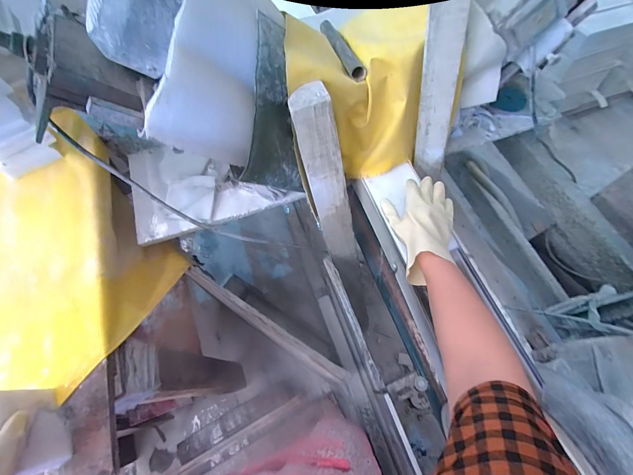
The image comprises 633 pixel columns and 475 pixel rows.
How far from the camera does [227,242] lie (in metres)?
1.43

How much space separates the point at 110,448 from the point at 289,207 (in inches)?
36.30

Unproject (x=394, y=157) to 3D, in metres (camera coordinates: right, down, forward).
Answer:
(0.153, -0.157, 0.603)

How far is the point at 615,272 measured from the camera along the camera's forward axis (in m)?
0.87

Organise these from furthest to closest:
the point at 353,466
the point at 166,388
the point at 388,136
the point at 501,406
the point at 166,388
the point at 388,136
the point at 353,466
the point at 501,406

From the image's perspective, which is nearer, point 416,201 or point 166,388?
point 416,201

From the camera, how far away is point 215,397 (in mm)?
1162

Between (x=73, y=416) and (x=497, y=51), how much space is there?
864 millimetres

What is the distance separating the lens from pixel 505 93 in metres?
0.78

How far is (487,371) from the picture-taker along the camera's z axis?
0.29 m

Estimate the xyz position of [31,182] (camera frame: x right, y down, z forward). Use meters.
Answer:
(-0.582, -0.112, 0.630)

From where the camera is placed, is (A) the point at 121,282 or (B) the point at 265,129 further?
(A) the point at 121,282

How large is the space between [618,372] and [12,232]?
1.33 meters

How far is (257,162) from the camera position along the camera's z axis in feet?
1.65

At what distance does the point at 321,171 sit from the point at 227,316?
35.21 inches

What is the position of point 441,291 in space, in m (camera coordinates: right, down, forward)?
(0.155, 0.067, 0.381)

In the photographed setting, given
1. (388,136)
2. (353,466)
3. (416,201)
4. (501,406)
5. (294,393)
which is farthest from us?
(294,393)

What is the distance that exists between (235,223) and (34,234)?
923mm

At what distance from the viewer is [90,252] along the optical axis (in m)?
0.55

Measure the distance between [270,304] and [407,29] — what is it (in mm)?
1023

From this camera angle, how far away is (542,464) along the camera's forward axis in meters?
0.20

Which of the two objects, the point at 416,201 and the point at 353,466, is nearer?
the point at 353,466

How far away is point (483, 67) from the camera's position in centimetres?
54.6
